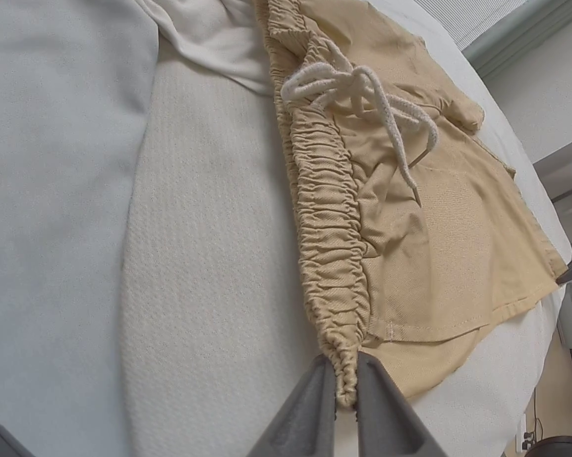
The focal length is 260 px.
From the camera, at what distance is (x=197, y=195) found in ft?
0.35

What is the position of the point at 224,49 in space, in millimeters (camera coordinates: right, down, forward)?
(-42, -109, 140)

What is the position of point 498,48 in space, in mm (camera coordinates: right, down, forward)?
(1341, -1215, 1084)

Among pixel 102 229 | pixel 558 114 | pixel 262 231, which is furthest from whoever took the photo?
pixel 558 114

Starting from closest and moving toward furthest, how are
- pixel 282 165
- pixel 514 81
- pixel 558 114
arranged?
pixel 282 165, pixel 558 114, pixel 514 81

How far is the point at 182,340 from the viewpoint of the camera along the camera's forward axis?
0.08m

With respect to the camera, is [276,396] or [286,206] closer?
[276,396]

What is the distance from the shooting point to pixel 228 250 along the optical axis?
10.4cm

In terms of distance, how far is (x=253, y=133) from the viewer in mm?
134

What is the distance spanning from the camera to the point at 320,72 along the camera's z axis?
0.12 meters

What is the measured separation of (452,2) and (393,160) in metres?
1.71

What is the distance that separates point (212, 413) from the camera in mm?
76

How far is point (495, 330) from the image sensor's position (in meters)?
0.17

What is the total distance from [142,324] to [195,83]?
120mm

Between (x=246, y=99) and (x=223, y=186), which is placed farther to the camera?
(x=246, y=99)

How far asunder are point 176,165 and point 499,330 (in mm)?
270

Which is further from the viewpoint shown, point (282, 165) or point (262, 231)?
point (282, 165)

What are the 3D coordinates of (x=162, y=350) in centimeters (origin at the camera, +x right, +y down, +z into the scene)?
(-4.2, 4.0, 7.9)

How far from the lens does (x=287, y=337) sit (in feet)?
0.32

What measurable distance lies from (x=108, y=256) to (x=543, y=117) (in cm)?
220.6

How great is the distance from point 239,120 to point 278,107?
0.073ft

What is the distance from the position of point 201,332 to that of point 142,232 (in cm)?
4.2

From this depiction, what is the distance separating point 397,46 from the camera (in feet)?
0.85
